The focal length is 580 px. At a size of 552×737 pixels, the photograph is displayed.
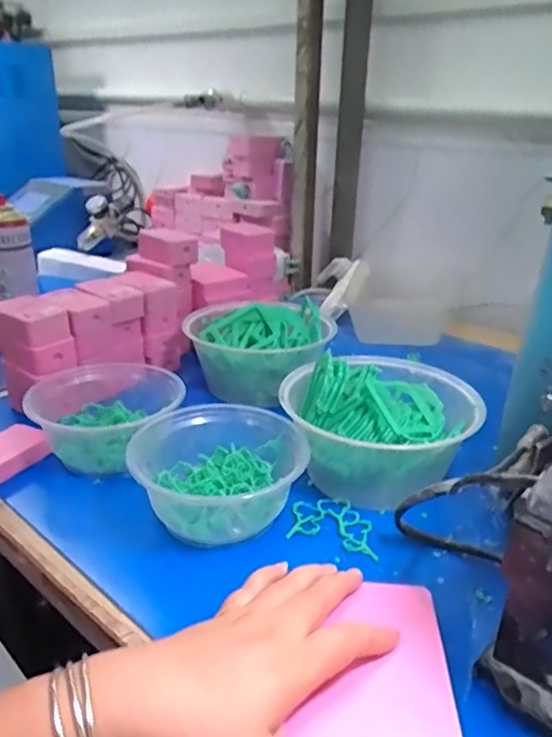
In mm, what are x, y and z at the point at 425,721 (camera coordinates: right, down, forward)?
(73, 171, 283)

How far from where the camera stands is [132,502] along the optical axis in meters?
0.476

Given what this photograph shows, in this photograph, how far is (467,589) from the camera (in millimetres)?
398

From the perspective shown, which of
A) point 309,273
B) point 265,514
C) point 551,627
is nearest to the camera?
point 551,627

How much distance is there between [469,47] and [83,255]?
767 mm

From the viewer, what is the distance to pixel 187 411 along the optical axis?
0.502 m

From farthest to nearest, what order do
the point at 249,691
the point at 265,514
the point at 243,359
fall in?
the point at 243,359
the point at 265,514
the point at 249,691

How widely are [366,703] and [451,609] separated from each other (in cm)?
11.5

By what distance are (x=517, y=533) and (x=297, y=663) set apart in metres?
0.127

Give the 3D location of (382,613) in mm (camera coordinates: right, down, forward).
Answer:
(63, 144, 343)

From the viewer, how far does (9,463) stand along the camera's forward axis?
0.503 metres

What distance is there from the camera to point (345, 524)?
451mm

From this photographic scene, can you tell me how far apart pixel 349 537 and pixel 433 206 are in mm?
620

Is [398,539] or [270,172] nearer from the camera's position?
[398,539]

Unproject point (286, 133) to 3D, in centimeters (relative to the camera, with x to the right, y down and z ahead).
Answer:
(1.9, -41.4, 103.1)

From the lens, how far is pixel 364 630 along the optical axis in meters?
0.305

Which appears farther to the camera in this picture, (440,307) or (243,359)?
(440,307)

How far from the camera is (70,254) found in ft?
3.724

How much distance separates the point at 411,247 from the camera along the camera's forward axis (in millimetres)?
944

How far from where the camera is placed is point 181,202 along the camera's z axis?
1.194 meters

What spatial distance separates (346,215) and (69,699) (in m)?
0.851

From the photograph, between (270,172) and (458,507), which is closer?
(458,507)

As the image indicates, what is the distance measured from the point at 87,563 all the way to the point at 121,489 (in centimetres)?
6.5
